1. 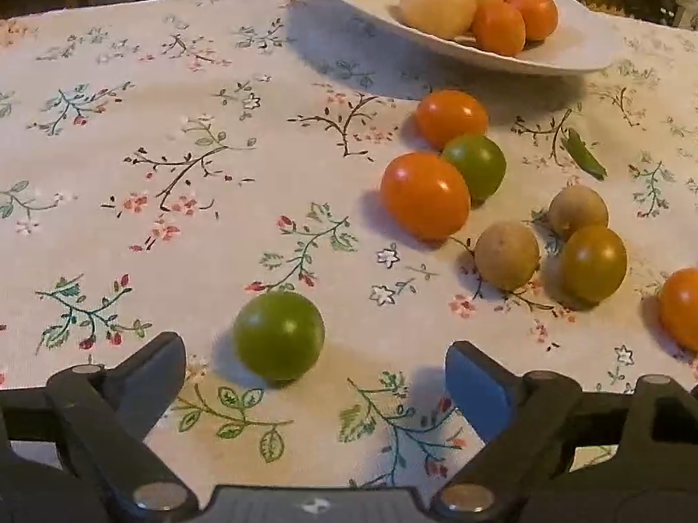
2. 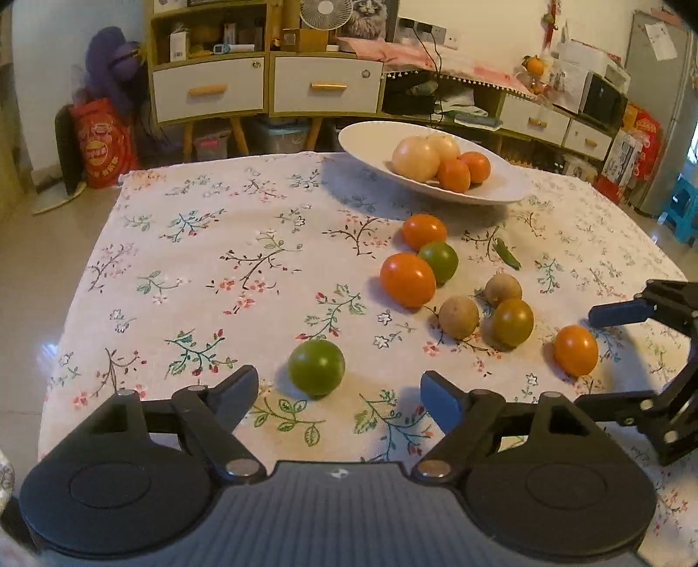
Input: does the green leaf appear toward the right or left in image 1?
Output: right
